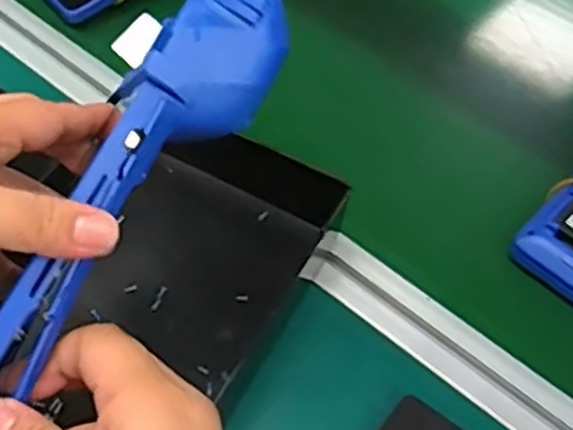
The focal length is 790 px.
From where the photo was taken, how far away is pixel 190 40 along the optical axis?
320mm

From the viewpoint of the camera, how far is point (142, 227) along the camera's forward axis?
1.616 ft

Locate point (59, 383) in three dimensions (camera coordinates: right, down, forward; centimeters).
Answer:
(-9.1, 6.8, 31.4)

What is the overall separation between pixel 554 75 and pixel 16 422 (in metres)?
0.61

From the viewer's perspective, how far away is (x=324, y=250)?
49.4 centimetres

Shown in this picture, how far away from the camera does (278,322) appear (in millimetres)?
461

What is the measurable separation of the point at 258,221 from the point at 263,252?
0.080ft

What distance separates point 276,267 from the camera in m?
0.47

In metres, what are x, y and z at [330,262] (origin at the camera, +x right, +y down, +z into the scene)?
(0.027, 0.029, 0.492)

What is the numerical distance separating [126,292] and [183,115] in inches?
6.74

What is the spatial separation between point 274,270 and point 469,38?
0.41m

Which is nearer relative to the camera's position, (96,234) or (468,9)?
(96,234)

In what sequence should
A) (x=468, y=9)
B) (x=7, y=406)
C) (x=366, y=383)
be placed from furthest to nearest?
1. (x=468, y=9)
2. (x=366, y=383)
3. (x=7, y=406)

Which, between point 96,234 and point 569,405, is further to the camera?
point 569,405

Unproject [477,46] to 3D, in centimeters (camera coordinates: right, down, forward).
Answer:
(18.5, -16.3, 77.3)

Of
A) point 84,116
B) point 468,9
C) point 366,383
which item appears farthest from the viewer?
point 468,9

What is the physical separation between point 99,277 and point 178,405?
19.5 cm

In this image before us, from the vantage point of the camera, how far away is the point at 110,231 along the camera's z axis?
29.9 cm

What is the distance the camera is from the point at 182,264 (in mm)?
479

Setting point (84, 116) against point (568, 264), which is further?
point (568, 264)

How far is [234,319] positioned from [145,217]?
0.09 m

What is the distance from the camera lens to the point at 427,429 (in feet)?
1.40

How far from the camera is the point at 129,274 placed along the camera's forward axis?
0.47 metres
